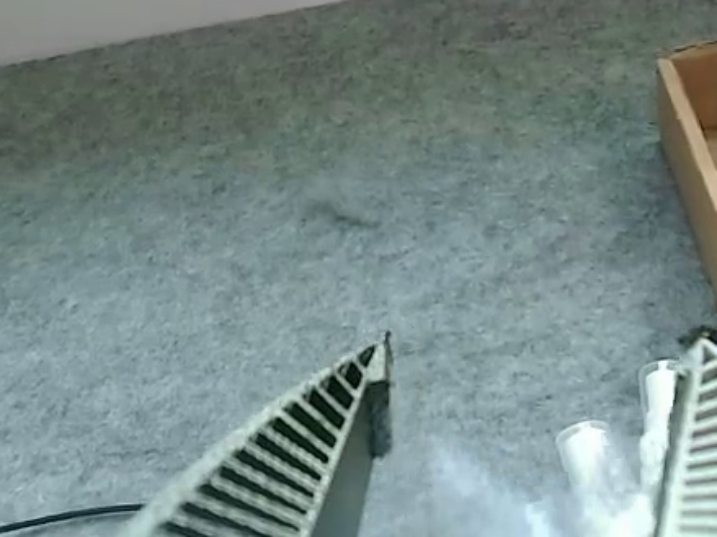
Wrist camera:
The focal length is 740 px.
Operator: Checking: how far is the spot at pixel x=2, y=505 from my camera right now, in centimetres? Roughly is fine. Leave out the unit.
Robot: 28
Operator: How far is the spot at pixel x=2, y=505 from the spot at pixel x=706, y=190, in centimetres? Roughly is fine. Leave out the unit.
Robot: 27
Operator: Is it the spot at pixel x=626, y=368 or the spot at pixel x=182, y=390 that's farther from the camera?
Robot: spot at pixel x=182, y=390
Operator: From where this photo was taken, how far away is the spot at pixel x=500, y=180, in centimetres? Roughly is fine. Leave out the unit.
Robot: 32
